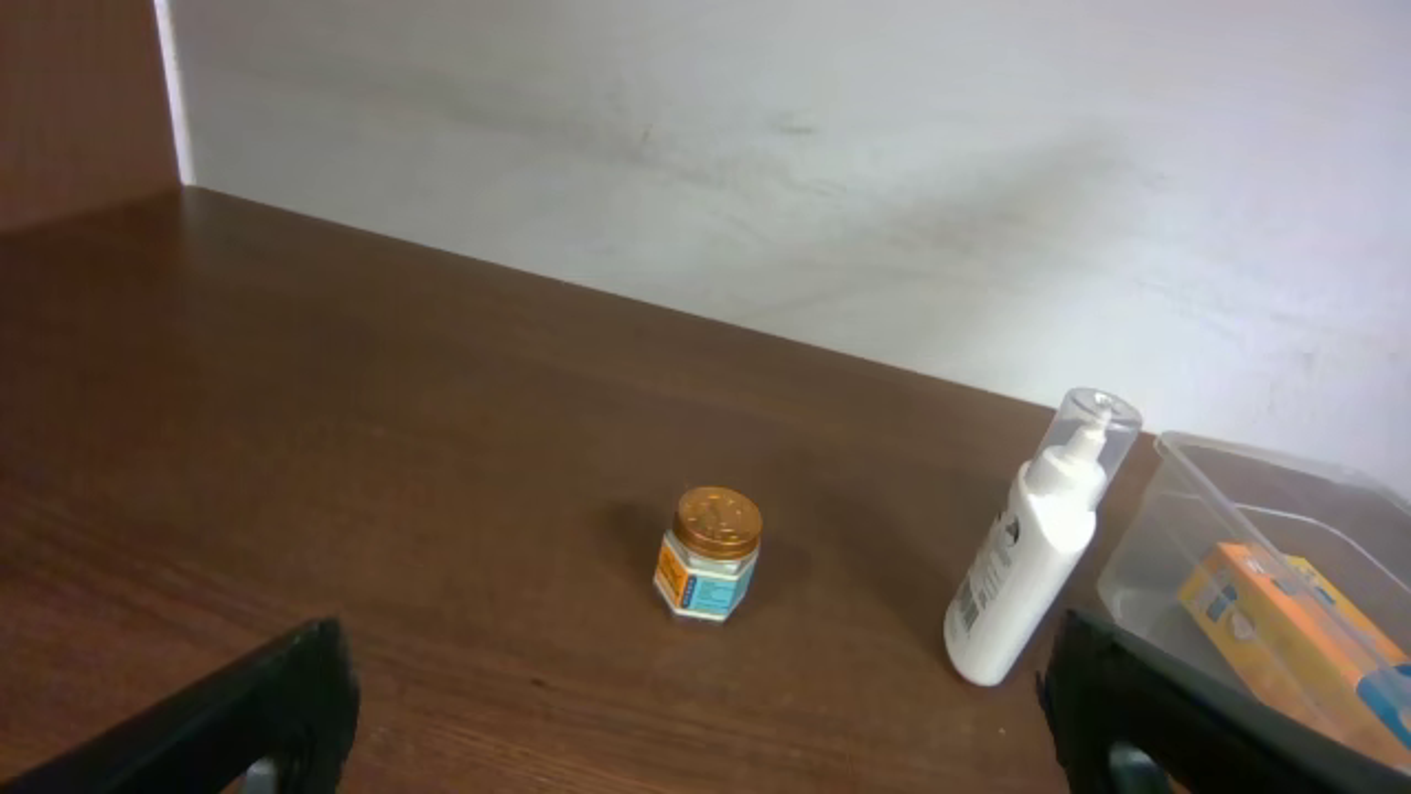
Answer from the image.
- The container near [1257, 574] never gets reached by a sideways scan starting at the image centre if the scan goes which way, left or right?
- Left.
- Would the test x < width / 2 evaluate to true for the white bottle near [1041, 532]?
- No.
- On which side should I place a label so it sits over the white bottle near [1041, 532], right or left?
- Right.
